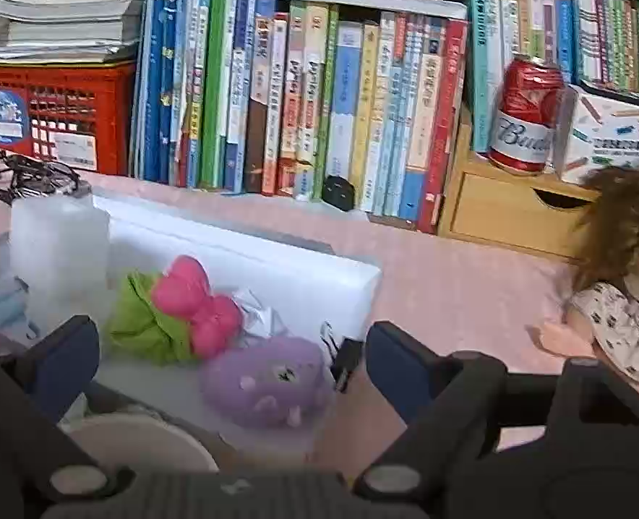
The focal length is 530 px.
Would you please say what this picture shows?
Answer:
It shows a gripper's view of a pink-covered table with a white container of soft-looking items in front of a row of books.
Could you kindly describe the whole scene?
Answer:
A dark gripper reaches over a table with a pink covering, where a white container holds a purple toy, a bright pink object and a green cloth. Behind it stand a row of colourful books, a red plastic basket and a small wooden drawer with a red can on top. Part of a brown-haired doll-like figure is visible at the right edge.
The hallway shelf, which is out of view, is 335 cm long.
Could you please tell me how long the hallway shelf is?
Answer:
The hallway shelf is 335 cm long.
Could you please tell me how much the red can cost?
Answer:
Can't tell from the photo.
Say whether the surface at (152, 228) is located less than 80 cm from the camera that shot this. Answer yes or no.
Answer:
Yes.
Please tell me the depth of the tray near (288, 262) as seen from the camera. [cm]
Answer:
Approx. 47.6 cm.
